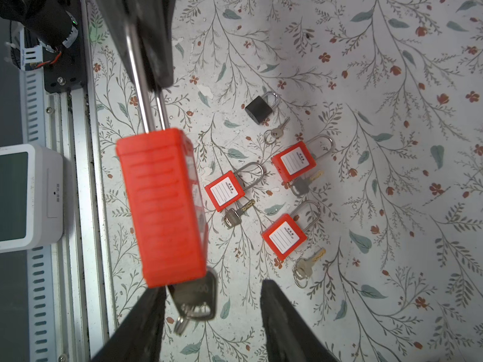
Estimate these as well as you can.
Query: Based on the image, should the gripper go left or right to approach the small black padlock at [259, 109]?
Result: right
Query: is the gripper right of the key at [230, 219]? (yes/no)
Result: no
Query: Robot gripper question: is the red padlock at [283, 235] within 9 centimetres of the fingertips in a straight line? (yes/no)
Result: no
